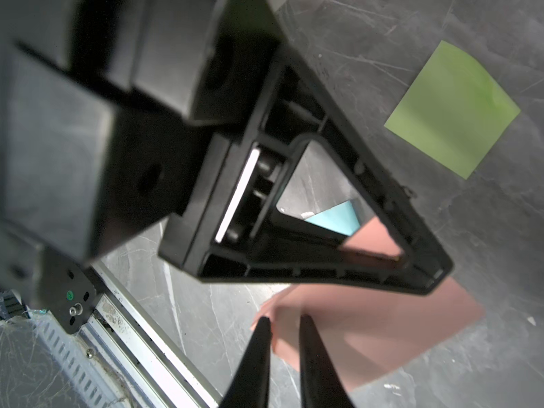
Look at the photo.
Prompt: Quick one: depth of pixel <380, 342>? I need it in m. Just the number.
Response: 0.089

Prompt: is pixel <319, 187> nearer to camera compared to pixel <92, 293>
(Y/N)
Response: Y

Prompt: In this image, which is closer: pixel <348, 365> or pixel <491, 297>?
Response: pixel <348, 365>

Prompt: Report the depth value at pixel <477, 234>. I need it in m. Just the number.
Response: 0.171

